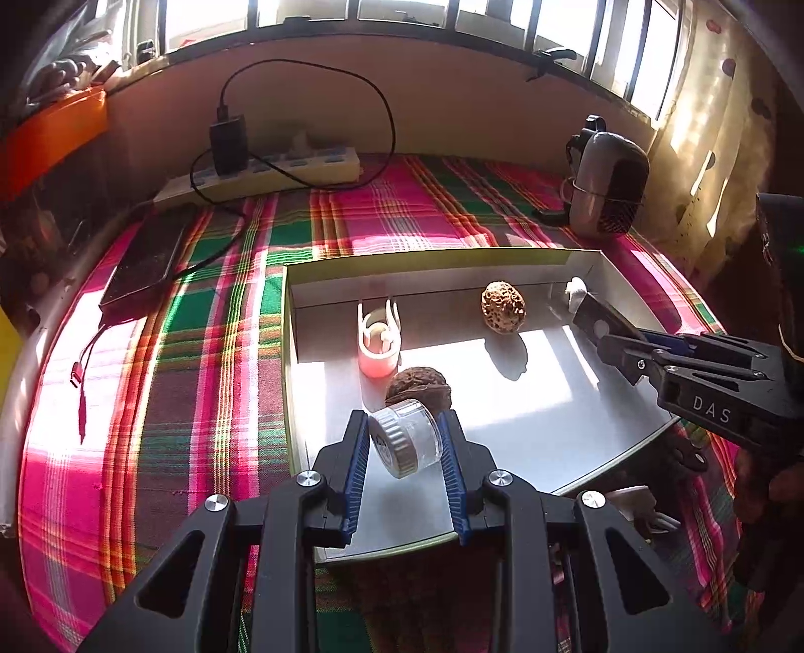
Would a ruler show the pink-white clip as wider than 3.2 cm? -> no
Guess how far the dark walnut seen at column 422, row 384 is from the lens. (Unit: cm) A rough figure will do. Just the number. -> 14
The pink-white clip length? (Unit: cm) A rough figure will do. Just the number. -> 4
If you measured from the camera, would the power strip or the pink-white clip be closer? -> pink-white clip
